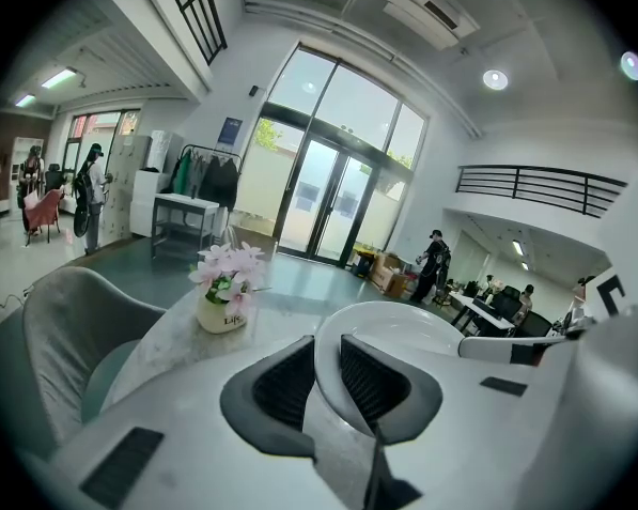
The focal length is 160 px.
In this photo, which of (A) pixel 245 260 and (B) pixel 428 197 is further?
(B) pixel 428 197

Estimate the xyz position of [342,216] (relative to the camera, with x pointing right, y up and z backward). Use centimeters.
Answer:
(48.5, 80.2, -327.7)

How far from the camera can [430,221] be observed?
11.511ft

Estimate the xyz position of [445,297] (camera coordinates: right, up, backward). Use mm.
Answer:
(3910, -1328, -4133)

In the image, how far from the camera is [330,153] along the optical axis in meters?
2.846

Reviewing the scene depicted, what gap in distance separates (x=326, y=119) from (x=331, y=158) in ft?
2.627

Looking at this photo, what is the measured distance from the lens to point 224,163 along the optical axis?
207.0 cm

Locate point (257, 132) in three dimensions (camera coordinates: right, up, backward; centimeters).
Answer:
(-113.2, 221.4, -242.1)

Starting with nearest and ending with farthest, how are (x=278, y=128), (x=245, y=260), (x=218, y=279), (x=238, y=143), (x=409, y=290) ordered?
(x=218, y=279) < (x=245, y=260) < (x=238, y=143) < (x=278, y=128) < (x=409, y=290)

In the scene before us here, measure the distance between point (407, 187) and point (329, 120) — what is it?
2.306 metres

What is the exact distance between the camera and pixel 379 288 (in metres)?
3.030

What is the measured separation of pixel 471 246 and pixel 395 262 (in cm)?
396.9

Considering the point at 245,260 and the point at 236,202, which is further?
the point at 236,202

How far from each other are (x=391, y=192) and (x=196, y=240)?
3894 millimetres

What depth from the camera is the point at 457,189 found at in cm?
328.9

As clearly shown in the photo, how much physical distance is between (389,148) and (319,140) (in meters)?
1.620

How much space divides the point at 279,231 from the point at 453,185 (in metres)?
4.579

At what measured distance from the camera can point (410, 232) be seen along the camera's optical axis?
3466 millimetres

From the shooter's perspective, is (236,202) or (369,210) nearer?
(236,202)

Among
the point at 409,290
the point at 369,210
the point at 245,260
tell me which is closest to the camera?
the point at 245,260

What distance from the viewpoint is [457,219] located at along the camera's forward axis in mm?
3761

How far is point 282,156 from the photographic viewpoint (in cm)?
267.4

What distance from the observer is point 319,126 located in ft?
8.476
